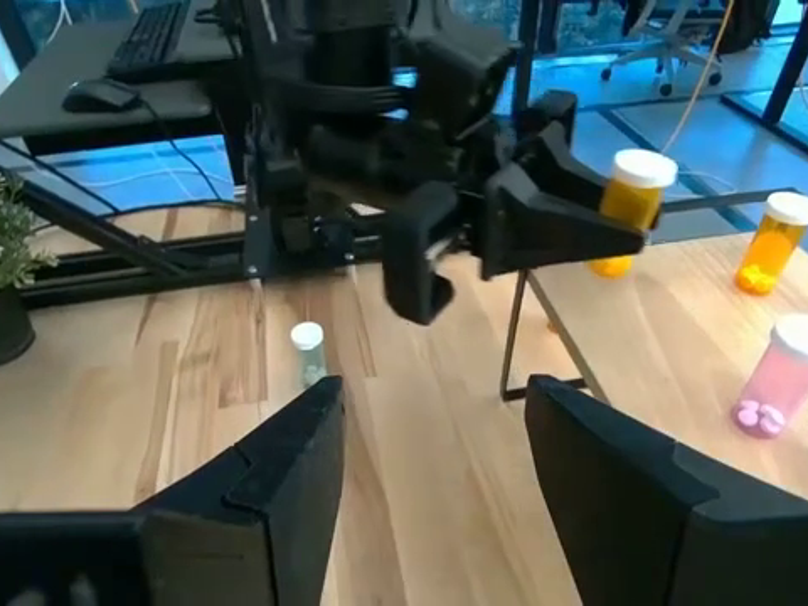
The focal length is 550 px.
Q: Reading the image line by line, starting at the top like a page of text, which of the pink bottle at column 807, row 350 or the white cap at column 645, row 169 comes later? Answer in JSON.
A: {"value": "the pink bottle"}
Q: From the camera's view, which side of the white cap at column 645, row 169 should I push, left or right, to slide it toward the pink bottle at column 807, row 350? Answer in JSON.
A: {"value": "left"}
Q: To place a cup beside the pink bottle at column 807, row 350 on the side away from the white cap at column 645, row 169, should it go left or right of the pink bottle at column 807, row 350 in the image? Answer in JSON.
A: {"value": "right"}
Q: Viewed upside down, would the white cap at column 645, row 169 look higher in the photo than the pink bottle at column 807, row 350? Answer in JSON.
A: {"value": "no"}
